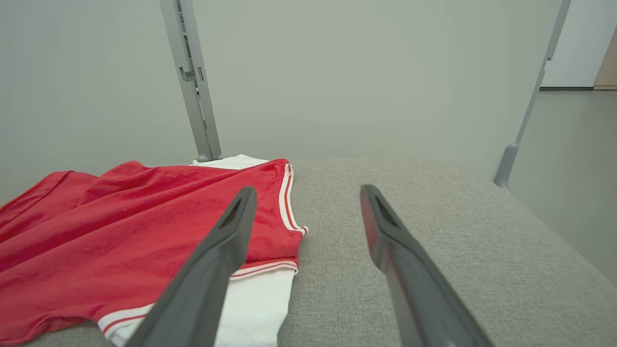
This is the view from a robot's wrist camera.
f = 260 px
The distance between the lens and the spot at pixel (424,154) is 0.87m.
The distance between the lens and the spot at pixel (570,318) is 0.21m.
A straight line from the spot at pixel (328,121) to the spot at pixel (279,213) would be 0.53m long.
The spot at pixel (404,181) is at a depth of 0.41m.
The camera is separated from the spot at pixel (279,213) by 0.33m.
